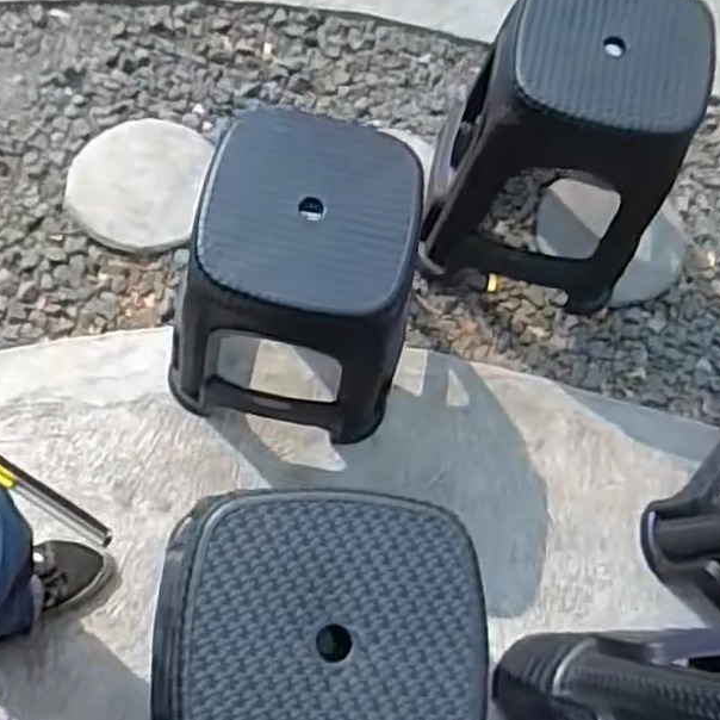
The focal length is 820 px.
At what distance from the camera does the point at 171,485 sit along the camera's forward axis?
4.439ft

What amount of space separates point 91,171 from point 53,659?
34.51 inches

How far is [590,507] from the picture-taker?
1.44 m

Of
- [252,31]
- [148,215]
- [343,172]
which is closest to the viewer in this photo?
[343,172]

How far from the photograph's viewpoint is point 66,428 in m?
1.38

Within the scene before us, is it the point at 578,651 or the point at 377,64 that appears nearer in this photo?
the point at 578,651

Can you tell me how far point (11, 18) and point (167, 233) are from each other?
2.044 feet

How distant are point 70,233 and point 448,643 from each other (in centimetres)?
110.1

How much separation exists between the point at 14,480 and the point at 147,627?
732 millimetres

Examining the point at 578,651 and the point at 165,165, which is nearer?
the point at 578,651

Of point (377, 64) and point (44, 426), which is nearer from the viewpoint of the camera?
point (44, 426)

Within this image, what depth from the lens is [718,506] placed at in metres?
1.32

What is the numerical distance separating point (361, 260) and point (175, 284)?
0.58m

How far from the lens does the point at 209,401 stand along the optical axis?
4.267ft

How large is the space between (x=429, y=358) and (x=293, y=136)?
0.57m

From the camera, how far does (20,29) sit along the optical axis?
165.2 centimetres

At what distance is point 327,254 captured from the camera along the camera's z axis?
3.332 ft

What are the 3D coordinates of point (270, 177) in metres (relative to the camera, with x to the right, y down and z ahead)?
(-0.116, -0.235, 1.037)

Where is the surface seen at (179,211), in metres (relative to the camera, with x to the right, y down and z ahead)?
(-0.340, -0.280, 1.511)

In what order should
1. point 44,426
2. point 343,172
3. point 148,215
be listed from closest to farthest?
point 343,172 < point 44,426 < point 148,215

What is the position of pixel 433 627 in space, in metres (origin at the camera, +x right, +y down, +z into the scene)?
(0.065, 0.240, 0.744)

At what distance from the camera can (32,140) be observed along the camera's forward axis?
1564 millimetres

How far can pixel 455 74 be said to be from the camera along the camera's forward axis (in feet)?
5.50
